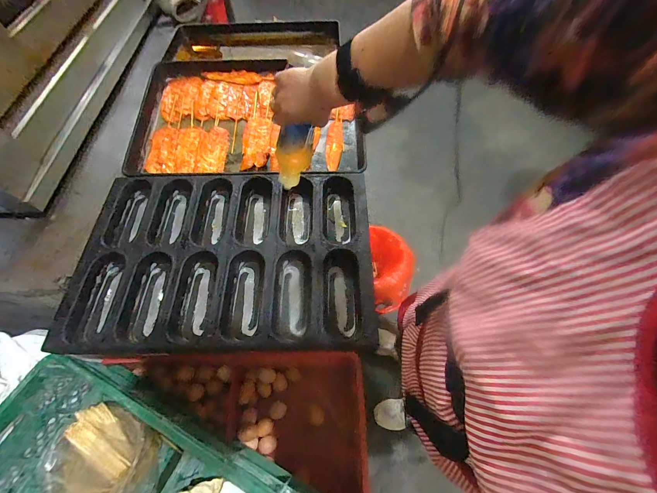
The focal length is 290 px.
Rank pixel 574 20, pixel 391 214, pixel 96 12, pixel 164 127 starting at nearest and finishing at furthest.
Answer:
1. pixel 574 20
2. pixel 164 127
3. pixel 96 12
4. pixel 391 214

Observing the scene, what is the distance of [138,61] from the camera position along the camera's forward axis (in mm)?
1080

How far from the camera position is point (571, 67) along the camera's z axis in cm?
22.3

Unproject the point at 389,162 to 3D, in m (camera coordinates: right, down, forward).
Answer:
(0.376, -0.519, 1.780)

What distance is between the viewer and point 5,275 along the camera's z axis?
0.640m

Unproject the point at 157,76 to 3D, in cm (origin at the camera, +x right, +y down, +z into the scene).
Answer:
(-50.1, -49.7, 84.5)

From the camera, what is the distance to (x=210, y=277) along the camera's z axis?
62.1 cm

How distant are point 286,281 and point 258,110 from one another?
51.2 cm

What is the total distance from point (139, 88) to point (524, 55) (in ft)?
4.125

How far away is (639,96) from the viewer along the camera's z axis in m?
0.174

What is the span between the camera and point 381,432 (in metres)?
1.068

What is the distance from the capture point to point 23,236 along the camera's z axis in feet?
2.375

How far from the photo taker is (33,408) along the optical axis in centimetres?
57.1

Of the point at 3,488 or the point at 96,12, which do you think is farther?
the point at 96,12

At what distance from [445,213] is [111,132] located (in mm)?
1540

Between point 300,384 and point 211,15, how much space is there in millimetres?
1977

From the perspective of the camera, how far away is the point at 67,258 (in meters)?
0.687

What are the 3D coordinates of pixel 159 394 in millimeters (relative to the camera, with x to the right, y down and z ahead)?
(-406, 355, 694)

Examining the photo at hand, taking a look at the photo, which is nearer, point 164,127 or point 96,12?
point 164,127

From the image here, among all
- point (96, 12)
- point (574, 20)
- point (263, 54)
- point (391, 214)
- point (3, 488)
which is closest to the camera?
point (574, 20)

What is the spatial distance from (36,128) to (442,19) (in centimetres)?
97.0

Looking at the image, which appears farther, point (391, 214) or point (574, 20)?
point (391, 214)

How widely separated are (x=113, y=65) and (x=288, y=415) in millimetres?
1261
